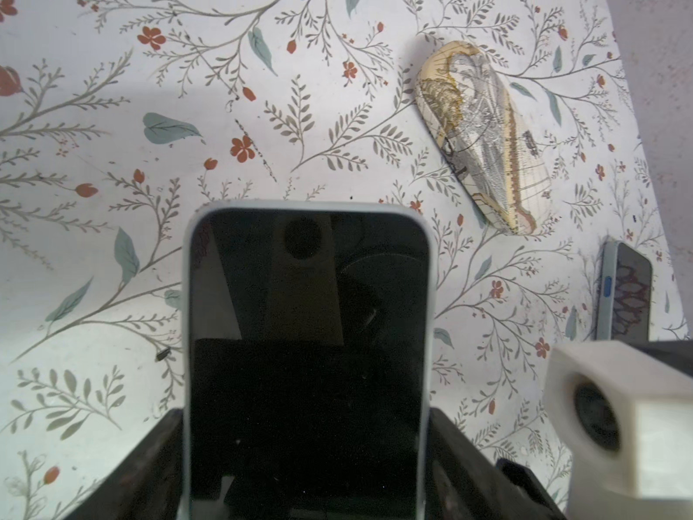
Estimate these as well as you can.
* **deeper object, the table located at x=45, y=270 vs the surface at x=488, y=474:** the table located at x=45, y=270
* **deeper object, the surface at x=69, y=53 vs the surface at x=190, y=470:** the surface at x=69, y=53
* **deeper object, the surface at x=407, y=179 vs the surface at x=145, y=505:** the surface at x=407, y=179
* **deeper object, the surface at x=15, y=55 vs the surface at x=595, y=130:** the surface at x=595, y=130
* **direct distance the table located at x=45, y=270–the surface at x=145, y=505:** 13.3cm
